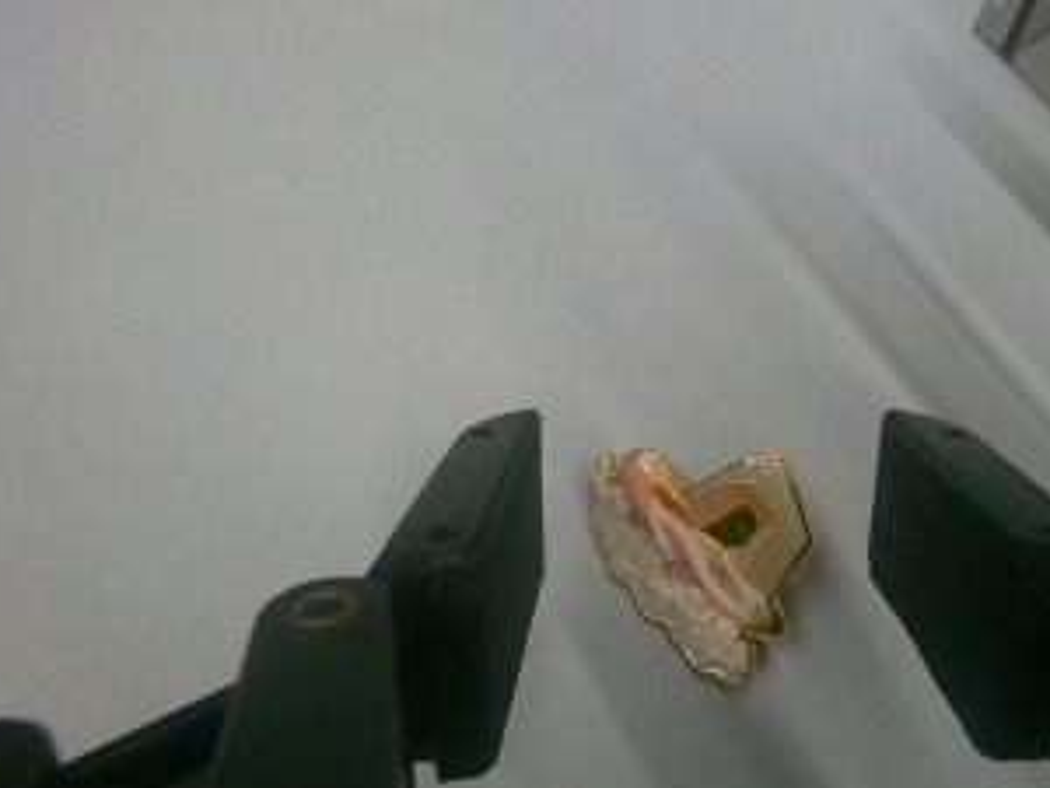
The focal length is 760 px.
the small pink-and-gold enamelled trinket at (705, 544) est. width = 3 cm.
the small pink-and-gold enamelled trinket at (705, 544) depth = 11 cm.
